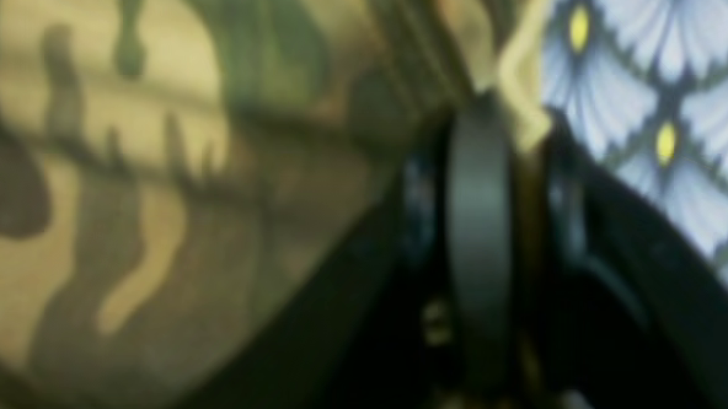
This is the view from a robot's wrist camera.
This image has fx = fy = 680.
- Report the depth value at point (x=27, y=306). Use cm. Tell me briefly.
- Maybe 13.2 centimeters.
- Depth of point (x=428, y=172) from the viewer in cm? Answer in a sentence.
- The depth is 9.5 centimeters.
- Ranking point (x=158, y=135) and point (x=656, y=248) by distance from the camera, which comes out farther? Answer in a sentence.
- Point (x=158, y=135) lies farther out.
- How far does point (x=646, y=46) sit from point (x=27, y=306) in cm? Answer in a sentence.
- I get 12.0 centimeters.
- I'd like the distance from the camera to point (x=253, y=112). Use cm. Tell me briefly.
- Around 12.4 centimeters.
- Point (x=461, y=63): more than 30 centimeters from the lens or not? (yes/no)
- No.
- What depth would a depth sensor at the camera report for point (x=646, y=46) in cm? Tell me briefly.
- Somewhere near 12.0 centimeters.
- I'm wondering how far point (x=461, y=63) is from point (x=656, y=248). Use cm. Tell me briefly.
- Estimated: 5.1 centimeters.
